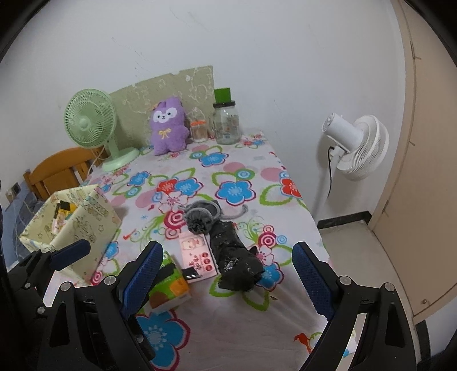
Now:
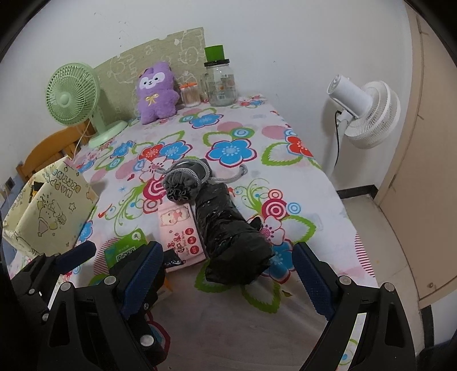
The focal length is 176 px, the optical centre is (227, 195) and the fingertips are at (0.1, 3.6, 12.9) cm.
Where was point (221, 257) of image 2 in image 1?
[228, 272]
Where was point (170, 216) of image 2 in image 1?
[189, 243]
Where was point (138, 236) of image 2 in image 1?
[166, 256]
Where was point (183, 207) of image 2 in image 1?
[199, 237]
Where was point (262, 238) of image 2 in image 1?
[257, 260]
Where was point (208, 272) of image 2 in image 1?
[219, 283]
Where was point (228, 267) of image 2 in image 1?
[233, 279]
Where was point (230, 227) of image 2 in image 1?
[235, 253]
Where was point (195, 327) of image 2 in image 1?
[209, 321]
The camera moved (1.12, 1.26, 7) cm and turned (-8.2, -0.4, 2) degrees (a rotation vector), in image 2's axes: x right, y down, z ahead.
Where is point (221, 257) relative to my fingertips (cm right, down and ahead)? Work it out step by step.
Match in image 1: (228, 272)
Lens distortion: too large to triangulate
Depth by eye ≈ 12.2 cm
Right of the camera ≈ -0.4 cm
Down from the camera ≈ 4.5 cm
From the fingertips = (right, down, depth) − fingertips = (-0.4, 4.5, 12.2) − (0.1, 3.6, 12.9) = (-0.5, 0.9, -0.7) cm
Is that point where the fingertips would close? yes
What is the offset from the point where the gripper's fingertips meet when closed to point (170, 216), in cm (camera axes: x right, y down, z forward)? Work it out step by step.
Match in image 1: (189, 243)
Lens distortion: small
With the camera's turn undone = (189, 243) rotated by (8.2, 0.4, -2) degrees = (193, 218)
Disparity in x = 193 − 170 = 23 px
Pixels from centre = 193 − 227 = -34 px
Depth = (focal length × move right − pixels from centre × move ahead) / disparity = (176 × 1.12 − (-34) × 7) / 23 = (197.12 − (-238)) / 23 = 435.12 / 23 = 18.9 cm
Right of the camera ≈ -6.3 cm
Down from the camera ≈ 2.4 cm
From the fingertips = (right, down, depth) − fingertips = (-6.3, 2.4, 18.9) − (0.1, 3.6, 12.9) = (-6.4, -1.2, 6.0) cm
Is that point where the fingertips would close? no
